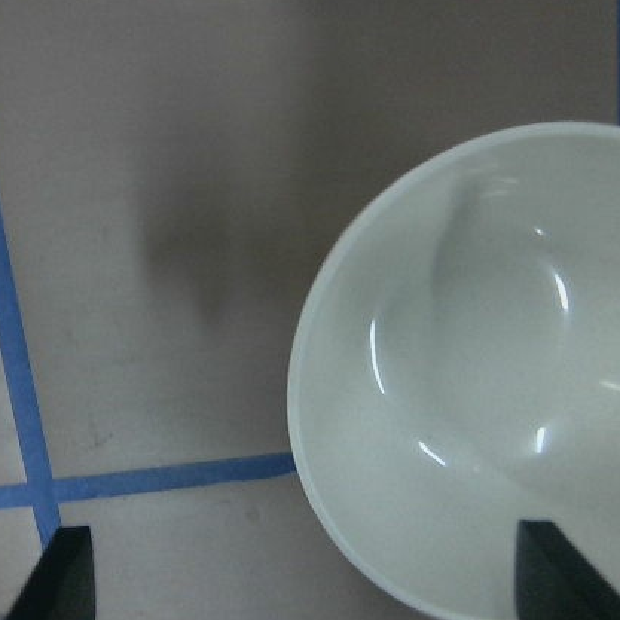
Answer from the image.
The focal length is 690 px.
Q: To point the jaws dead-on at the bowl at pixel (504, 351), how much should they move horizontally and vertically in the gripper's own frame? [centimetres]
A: 8.6 right, 2.2 up
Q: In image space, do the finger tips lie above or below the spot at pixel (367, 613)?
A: above
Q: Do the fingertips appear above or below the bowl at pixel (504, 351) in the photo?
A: below
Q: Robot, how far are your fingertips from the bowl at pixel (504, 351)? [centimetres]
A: 14.1
